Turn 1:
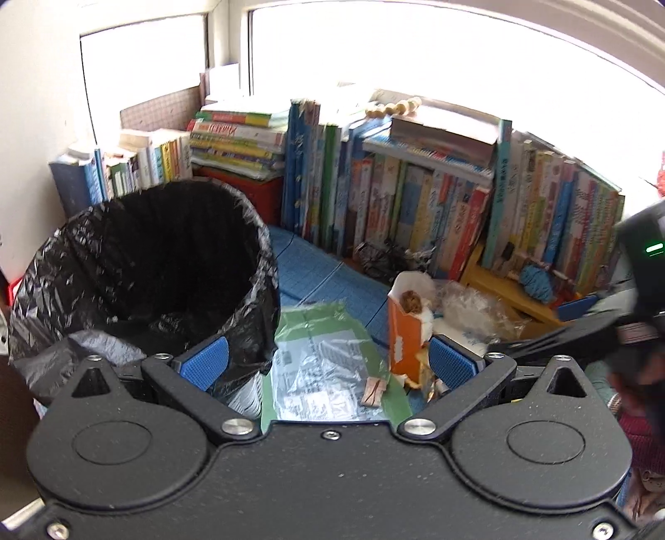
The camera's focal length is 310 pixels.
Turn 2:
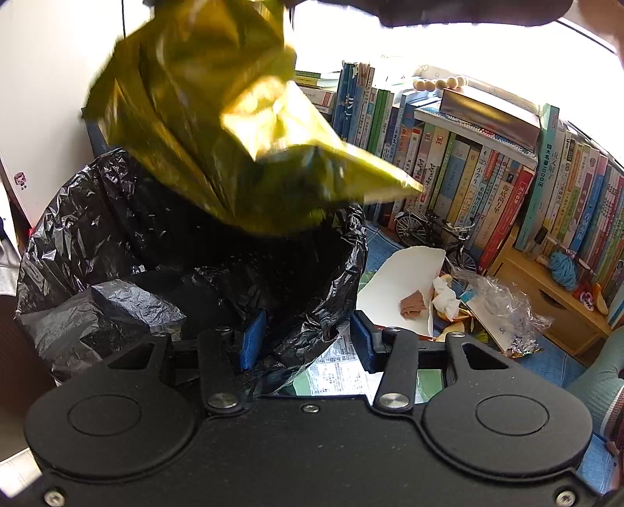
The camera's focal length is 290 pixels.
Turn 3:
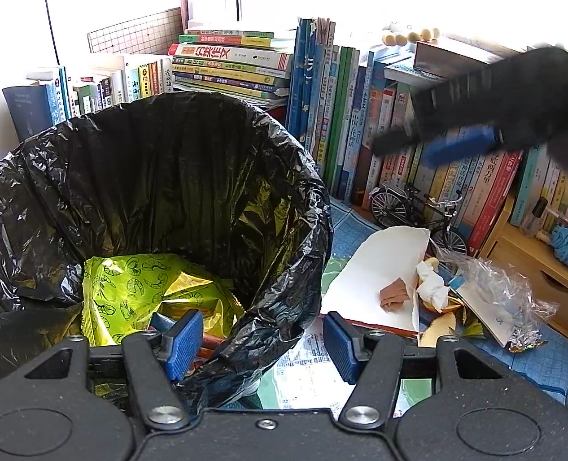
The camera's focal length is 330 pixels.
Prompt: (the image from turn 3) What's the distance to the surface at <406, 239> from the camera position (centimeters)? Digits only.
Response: 44.4

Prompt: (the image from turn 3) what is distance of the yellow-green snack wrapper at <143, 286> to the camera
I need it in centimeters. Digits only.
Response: 29.7

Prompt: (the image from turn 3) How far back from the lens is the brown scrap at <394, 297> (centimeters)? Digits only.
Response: 39.9

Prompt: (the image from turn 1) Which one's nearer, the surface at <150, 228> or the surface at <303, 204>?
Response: surface at <150, 228>

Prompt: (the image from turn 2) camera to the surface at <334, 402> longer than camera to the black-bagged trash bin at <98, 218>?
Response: No

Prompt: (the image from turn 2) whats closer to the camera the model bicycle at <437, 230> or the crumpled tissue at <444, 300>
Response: crumpled tissue

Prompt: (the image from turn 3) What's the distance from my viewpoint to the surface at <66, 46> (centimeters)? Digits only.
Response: 50.5

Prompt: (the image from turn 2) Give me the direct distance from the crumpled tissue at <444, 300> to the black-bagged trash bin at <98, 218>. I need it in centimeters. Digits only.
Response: 46.1

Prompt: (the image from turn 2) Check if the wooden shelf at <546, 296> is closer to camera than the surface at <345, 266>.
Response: No

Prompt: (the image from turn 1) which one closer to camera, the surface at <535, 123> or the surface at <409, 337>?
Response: surface at <409, 337>

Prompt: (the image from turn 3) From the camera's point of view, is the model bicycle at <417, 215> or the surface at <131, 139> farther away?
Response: model bicycle at <417, 215>

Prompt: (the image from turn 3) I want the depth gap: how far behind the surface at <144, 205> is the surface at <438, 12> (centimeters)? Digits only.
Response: 16.8

